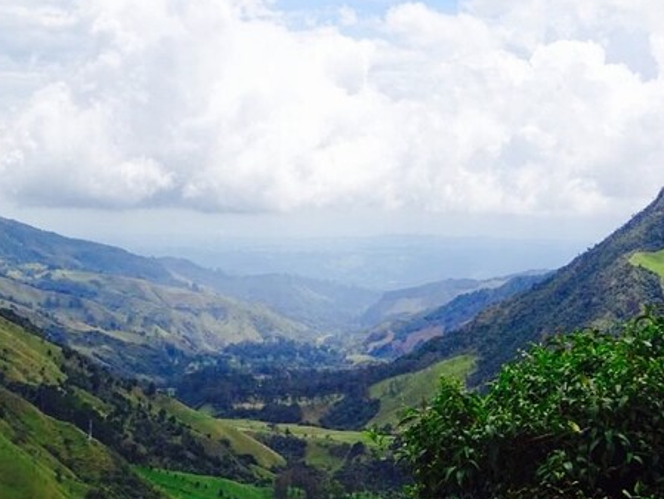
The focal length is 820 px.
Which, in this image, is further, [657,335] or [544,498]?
[657,335]

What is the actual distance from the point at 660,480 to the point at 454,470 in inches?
118

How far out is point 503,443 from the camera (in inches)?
512

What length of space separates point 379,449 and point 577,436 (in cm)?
439

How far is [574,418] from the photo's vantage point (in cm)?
1279

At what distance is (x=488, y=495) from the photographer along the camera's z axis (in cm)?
1383

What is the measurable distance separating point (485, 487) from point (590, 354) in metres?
3.17

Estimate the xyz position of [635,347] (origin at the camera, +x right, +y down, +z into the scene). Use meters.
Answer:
(5.41, 1.74, 14.62)

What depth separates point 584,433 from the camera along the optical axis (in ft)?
40.9

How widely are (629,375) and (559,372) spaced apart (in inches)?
57.4

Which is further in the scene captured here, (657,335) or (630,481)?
(657,335)

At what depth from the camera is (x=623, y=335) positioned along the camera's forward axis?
15.7m

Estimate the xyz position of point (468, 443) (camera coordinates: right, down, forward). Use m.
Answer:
(2.18, 3.11, 13.14)

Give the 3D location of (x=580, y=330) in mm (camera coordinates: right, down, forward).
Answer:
(4769, 1560, 15715)

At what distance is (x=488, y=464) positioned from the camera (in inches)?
515

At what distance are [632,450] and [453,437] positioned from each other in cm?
278

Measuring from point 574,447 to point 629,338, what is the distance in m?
3.64

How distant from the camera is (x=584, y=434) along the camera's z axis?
40.9 ft

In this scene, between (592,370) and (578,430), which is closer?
(578,430)

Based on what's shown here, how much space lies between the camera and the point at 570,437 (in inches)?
495

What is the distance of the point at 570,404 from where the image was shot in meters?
12.9
